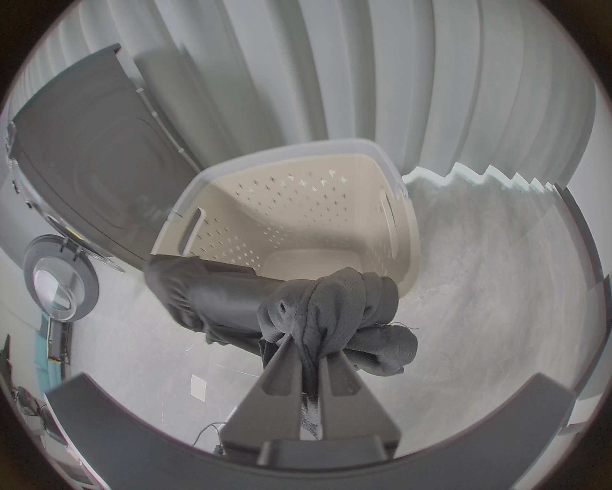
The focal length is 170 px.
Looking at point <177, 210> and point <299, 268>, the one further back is point <299, 268>.
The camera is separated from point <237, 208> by 40 centimetres.
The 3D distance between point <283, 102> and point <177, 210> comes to 48 centimetres.
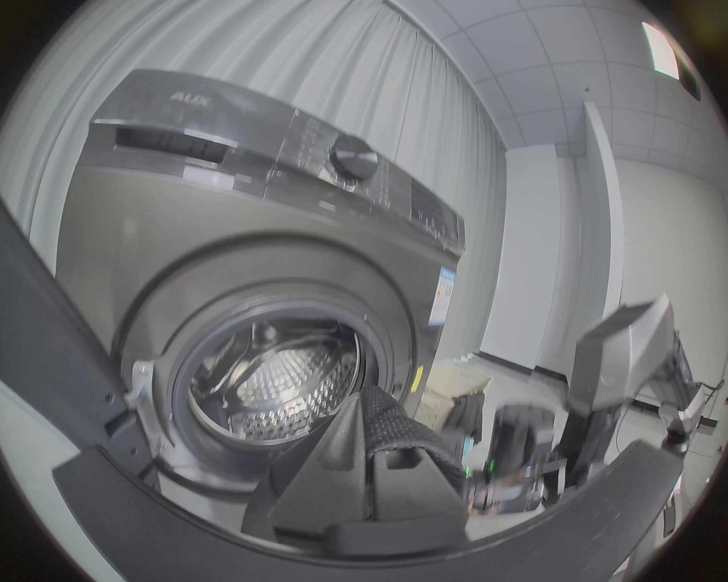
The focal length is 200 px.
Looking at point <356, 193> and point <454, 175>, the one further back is point <454, 175>.
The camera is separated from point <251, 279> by 19 centimetres.
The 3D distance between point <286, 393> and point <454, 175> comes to 167 centimetres.
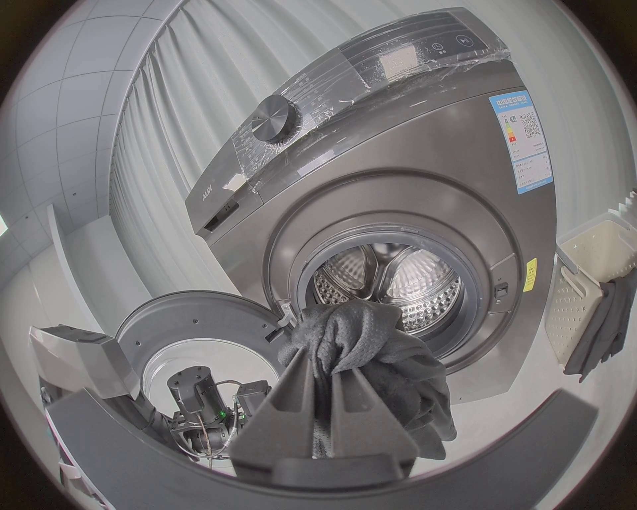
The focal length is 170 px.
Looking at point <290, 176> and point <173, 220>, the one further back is point <173, 220>.
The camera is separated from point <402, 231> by 20 centimetres.
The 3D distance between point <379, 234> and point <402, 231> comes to 3 centimetres.
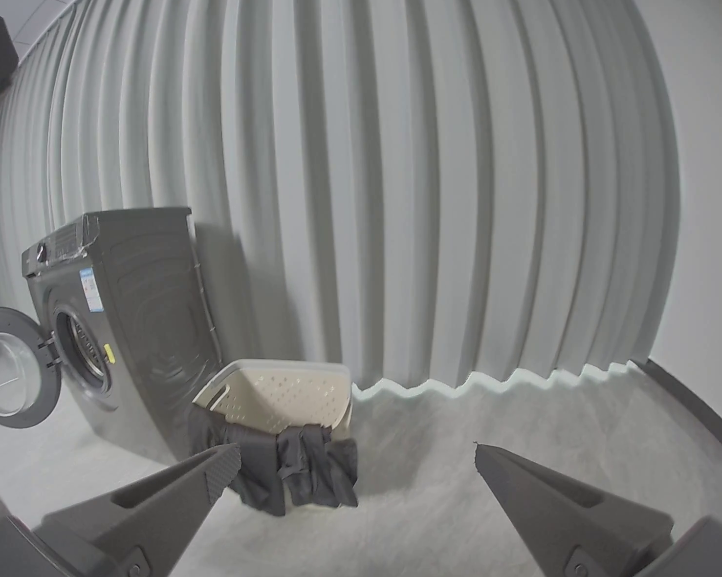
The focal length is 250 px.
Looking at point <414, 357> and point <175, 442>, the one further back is point <414, 357>.
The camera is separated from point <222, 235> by 97 centimetres.
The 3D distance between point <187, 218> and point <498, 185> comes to 113 centimetres.
